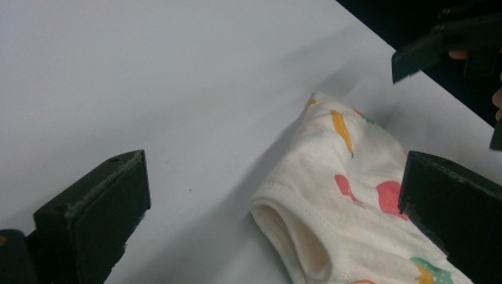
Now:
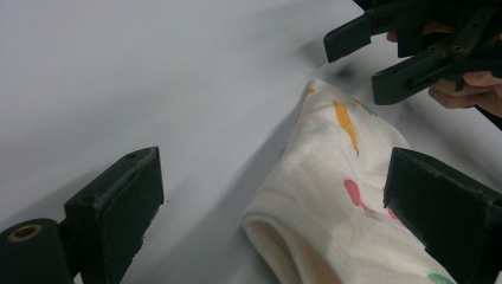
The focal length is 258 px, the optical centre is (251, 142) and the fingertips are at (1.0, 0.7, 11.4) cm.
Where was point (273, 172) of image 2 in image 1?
[276, 167]
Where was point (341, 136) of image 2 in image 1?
[336, 140]
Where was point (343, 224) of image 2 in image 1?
[332, 208]
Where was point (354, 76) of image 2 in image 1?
[354, 89]
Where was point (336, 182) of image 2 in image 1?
[328, 176]
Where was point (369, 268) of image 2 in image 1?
[353, 244]
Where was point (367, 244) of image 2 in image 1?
[353, 226]
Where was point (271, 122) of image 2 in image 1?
[277, 128]
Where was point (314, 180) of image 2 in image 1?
[308, 173]
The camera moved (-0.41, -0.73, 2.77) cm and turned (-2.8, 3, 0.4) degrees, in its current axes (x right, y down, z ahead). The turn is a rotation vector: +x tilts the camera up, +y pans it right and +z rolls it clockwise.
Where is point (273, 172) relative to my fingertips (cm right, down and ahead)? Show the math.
Same point in image 1: (276, 167)
Lens distortion: small
Without the rotation = (276, 167) rotated by (2.8, -3, -0.4) degrees = (262, 154)
Shift in y = 154 - 172 = -18 px
Pixels from centre = 154 - 142 = 12 px
Depth = (focal length * move down - pixels from centre * move ahead) / shift = (258 * (-0.73) - 12 * 2.77) / (-18) = (-188.34 - 33.24) / (-18) = -221.58 / (-18) = 12.3 cm
Right of the camera = (x - centre x) * depth / focal length = (273 - 251) * 12.3 / 258 = 1.0 cm
Down from the camera = (y - centre y) * depth / focal length = (172 - 142) * 12.3 / 258 = 1.4 cm
Offset = (right, down, depth) - fingertips = (1.0, 1.4, 12.3) - (1.0, 0.7, 11.4) = (0.0, 0.7, 0.9) cm
Between the fingers? maybe
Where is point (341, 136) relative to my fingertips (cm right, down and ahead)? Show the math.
Same point in image 1: (336, 140)
Lens distortion: small
Without the rotation = (336, 140) rotated by (2.8, -3, -0.4) degrees = (321, 127)
Shift in x = 321 - 341 = -20 px
Pixels from centre = 321 - 251 = 70 px
Depth = (focal length * move right - pixels from centre * move ahead) / shift = (258 * (-0.41) - 70 * 2.77) / (-20) = (-105.78 - 193.9) / (-20) = -299.68 / (-20) = 15.0 cm
Right of the camera = (x - centre x) * depth / focal length = (341 - 251) * 15.0 / 258 = 5.2 cm
Down from the camera = (y - centre y) * depth / focal length = (136 - 142) * 15.0 / 258 = -0.3 cm
Offset = (right, down, depth) - fingertips = (5.2, -0.3, 15.0) - (1.0, 0.7, 11.4) = (4.2, -1.0, 3.6) cm
Between the fingers? no
